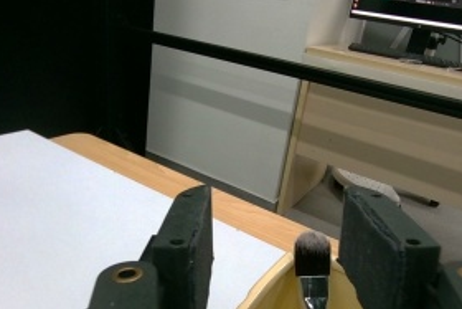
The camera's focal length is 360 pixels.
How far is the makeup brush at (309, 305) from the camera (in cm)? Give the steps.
Real span ~ 1.5 cm
Endpoints: (299, 305), (327, 305)
Span in the image = 327 - 299 = 28 px
Distance = focal length * real span / span in the image = 360 * 1.5 / 28 = 19.3 cm
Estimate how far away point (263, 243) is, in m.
0.387
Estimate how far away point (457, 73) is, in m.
1.190
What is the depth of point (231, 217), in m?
0.452
